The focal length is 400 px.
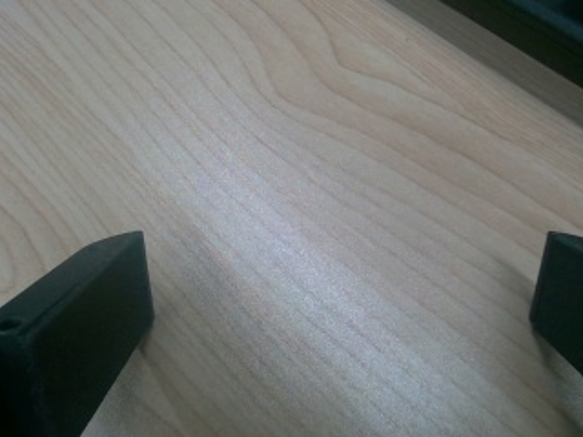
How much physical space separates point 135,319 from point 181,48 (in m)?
0.085

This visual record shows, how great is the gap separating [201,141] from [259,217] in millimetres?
28

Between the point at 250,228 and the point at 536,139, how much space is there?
7.9 centimetres

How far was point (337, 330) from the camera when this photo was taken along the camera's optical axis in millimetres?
84

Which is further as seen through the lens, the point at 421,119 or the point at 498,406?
the point at 421,119

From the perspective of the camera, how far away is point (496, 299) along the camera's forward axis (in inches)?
3.37

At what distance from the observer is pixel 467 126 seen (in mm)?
106

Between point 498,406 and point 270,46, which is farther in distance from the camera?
point 270,46

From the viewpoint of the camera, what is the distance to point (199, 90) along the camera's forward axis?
114mm

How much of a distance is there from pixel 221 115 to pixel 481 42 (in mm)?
82

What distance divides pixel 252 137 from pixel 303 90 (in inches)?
0.85

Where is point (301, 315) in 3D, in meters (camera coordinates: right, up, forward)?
(0.002, -0.021, 0.086)

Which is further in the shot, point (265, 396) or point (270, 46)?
point (270, 46)

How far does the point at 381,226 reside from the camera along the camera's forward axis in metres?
0.094

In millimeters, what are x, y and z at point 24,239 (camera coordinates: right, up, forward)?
(-63, -5, 95)

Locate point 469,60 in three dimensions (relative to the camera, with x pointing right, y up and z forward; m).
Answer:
(0.053, 0.047, 0.115)

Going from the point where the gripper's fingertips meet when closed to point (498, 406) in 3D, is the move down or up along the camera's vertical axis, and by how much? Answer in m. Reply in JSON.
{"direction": "down", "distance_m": 0.031}

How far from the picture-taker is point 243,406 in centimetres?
7.8

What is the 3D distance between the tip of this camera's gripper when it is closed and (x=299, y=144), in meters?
0.029

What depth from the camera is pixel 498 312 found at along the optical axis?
0.084m

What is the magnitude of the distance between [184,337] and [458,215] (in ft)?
0.225

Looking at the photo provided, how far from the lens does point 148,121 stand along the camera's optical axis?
109 millimetres

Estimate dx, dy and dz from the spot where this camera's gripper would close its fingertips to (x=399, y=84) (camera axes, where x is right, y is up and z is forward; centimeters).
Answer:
(1.8, 4.5, 0.1)

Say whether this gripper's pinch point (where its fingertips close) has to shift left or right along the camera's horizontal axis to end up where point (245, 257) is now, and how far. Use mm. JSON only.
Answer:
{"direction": "left", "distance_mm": 24}

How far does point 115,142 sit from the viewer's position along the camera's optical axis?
10.6 cm
